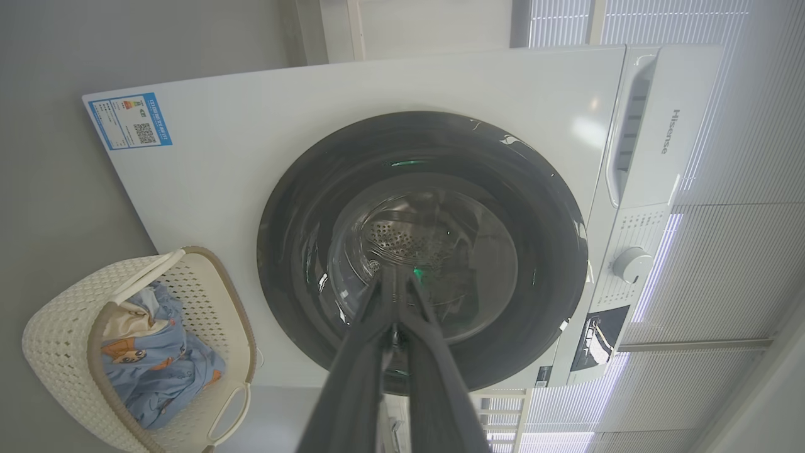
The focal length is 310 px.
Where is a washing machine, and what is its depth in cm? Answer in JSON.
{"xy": [479, 168], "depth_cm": 40.1}
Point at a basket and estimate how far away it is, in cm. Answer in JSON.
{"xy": [63, 334], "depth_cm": 31.9}
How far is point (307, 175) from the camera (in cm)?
40.2
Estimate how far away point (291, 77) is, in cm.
37.5
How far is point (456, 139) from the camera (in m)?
0.376
